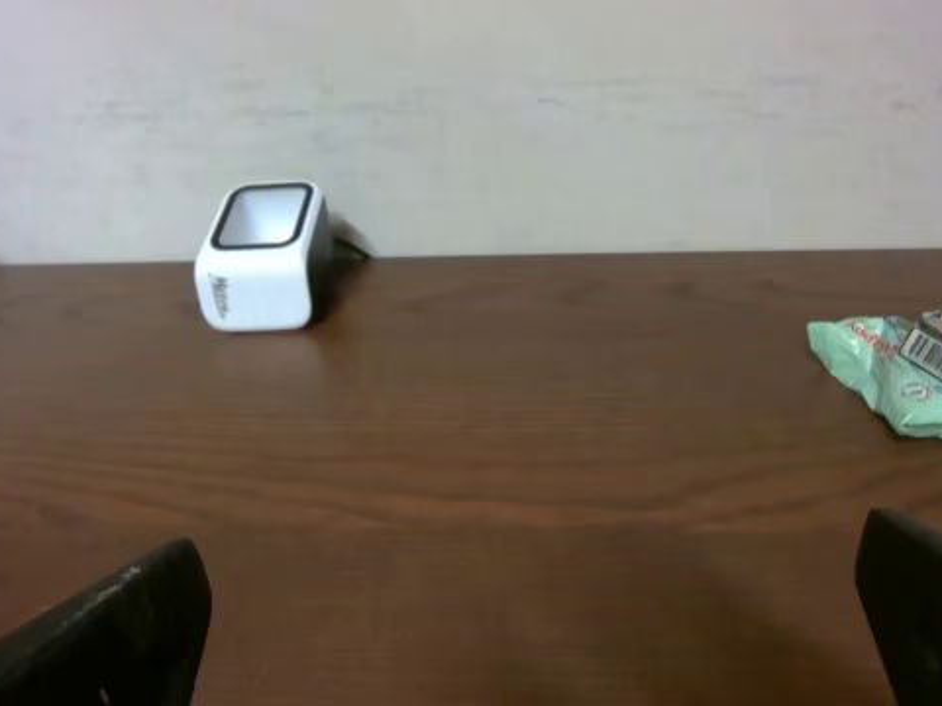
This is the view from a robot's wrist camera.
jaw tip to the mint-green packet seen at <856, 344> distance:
37.7cm
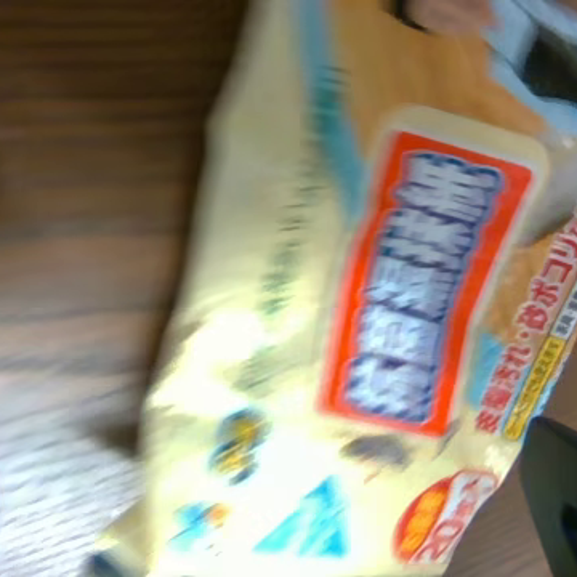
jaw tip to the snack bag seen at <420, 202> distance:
9.2cm
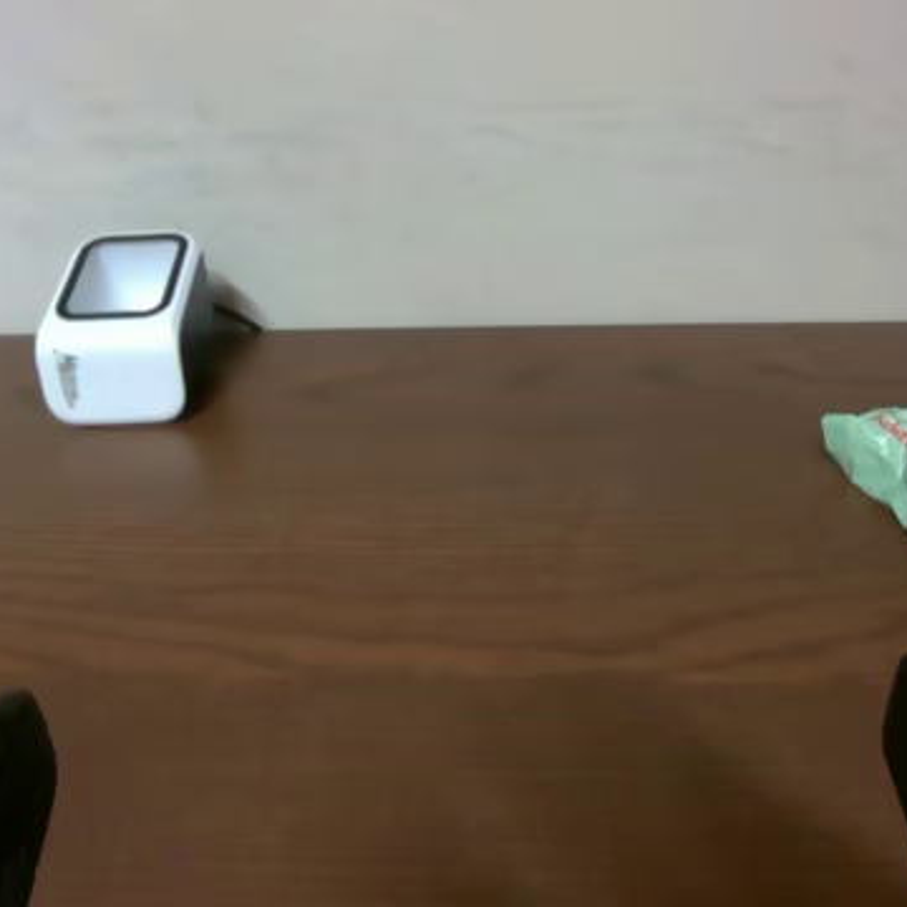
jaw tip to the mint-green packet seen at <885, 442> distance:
37.8cm
